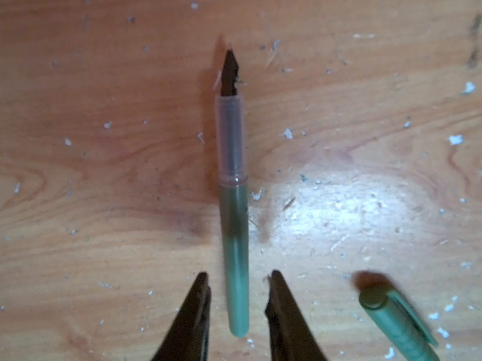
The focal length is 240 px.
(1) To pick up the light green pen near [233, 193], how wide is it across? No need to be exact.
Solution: About 11 mm.
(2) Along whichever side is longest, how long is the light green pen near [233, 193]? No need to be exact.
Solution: About 122 mm.
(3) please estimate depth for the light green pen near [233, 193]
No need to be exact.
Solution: About 94 mm.
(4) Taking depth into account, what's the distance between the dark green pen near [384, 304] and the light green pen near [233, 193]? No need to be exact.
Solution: About 84 mm.
